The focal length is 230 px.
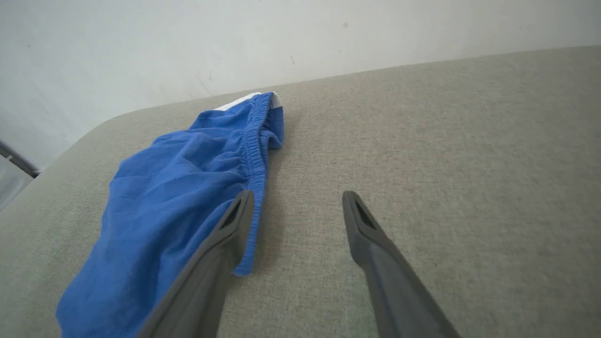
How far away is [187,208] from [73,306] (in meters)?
0.097

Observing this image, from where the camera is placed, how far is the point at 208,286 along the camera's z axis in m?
0.065

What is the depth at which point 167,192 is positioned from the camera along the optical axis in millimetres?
173

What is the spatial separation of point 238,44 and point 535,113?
1.728 feet

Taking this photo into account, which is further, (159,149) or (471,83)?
(471,83)

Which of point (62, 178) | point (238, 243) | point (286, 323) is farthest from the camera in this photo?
point (62, 178)

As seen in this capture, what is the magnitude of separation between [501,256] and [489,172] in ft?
0.219

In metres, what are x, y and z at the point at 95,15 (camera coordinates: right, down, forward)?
(-0.494, -0.369, 0.536)

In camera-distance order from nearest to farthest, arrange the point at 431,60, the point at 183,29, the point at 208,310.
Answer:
the point at 208,310
the point at 431,60
the point at 183,29

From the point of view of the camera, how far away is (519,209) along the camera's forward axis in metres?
0.152

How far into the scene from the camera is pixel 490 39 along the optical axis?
408mm

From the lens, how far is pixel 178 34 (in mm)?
533

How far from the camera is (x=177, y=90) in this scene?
659 millimetres

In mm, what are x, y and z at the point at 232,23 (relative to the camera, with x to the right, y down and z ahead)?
(-143, -307, 491)

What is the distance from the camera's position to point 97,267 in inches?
6.00

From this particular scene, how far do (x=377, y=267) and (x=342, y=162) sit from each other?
6.04 inches

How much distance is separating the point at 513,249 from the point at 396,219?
0.070 metres

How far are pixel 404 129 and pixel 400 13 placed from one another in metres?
0.312

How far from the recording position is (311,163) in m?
0.226

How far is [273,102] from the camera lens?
26.3 cm

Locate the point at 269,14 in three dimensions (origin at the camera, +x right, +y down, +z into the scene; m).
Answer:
(-0.059, -0.307, 0.462)

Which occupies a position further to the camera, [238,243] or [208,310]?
[238,243]

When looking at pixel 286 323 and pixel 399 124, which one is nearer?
pixel 286 323
